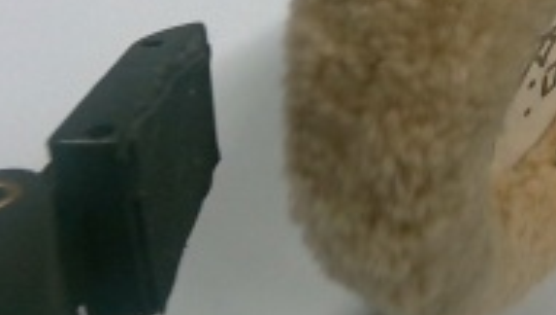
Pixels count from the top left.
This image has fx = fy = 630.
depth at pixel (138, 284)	83 mm
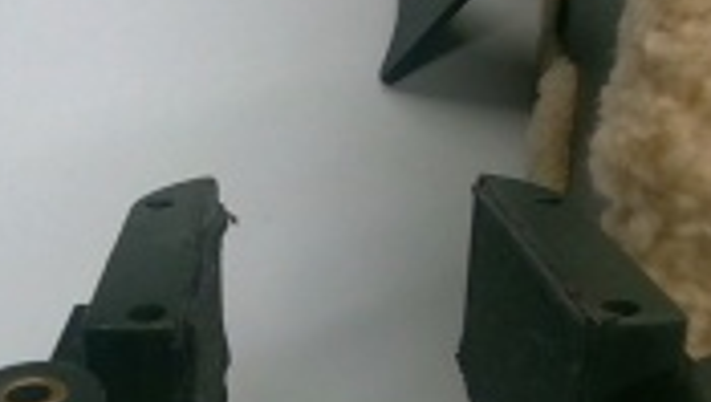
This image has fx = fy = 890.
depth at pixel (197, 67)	234 mm
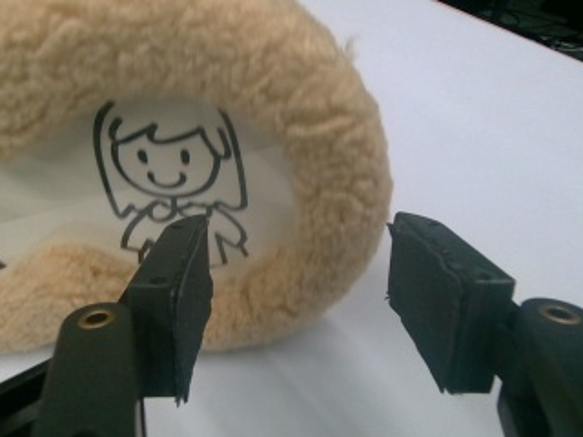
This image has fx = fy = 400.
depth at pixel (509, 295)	72 mm
